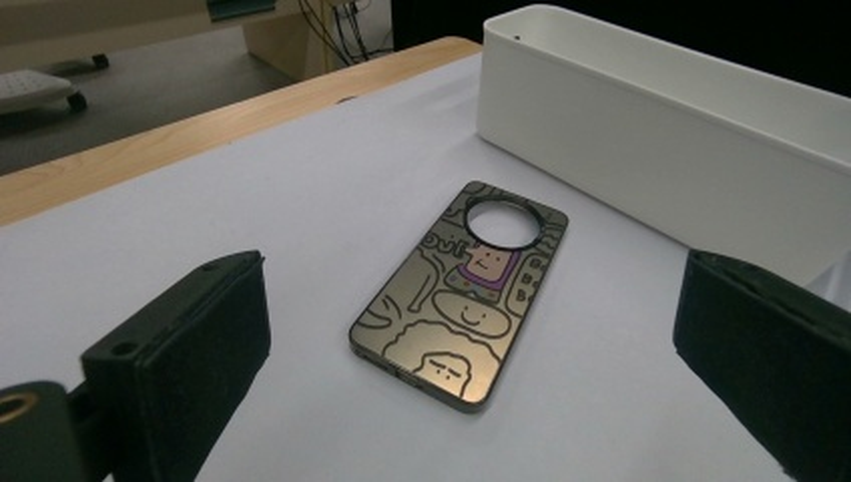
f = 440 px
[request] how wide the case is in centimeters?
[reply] The case is roughly 7.6 centimeters across.
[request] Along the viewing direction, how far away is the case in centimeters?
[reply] Relative to the camera, the case sits at a depth of 24.8 centimeters.
